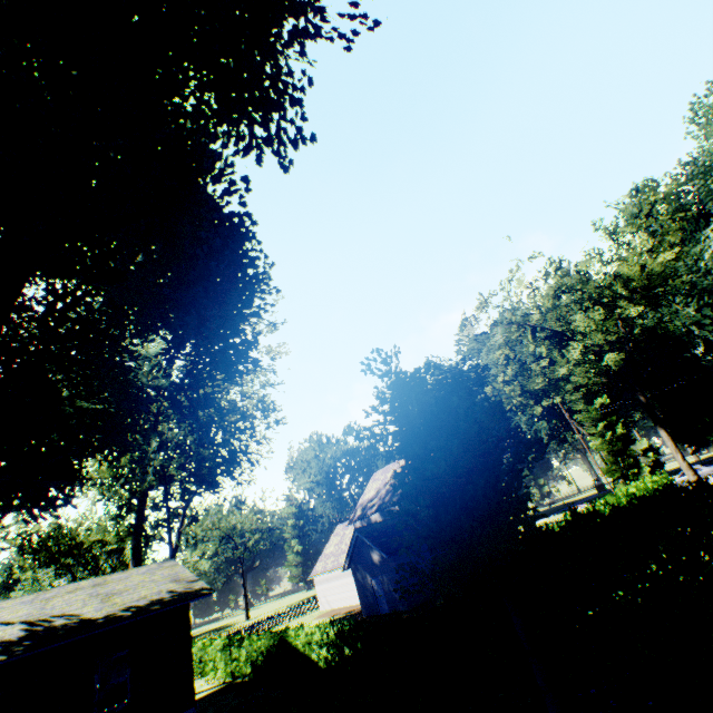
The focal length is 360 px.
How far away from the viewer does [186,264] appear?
11594 mm

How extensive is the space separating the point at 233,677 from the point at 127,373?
1886cm

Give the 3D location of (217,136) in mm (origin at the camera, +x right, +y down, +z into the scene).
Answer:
(-4669, -7406, 12000)

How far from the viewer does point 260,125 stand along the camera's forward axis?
11.5 metres

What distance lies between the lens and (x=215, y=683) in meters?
21.4

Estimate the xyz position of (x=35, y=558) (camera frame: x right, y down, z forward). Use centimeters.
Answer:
(-3778, 2377, 4191)

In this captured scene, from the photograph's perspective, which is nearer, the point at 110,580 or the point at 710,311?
the point at 110,580

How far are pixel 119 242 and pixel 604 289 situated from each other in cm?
2985

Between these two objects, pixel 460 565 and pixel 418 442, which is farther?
pixel 418 442

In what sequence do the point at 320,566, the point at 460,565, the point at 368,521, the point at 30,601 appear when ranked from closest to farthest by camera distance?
1. the point at 460,565
2. the point at 30,601
3. the point at 368,521
4. the point at 320,566

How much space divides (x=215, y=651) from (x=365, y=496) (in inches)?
719

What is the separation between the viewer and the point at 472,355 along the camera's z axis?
73.2m

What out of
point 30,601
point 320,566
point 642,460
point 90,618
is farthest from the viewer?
point 642,460

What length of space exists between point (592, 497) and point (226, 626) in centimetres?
7269

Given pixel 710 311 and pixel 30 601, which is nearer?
pixel 30 601

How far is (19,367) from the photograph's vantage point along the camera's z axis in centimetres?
1222

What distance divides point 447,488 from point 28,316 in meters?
16.8

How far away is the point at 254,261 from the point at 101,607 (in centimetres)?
1508

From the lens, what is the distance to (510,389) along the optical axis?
2436 inches

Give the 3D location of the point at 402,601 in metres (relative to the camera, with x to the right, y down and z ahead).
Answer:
(3.08, 16.28, 23.73)

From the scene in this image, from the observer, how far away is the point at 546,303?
1072 inches

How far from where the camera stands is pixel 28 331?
45.8ft

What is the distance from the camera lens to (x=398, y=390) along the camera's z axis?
1042cm
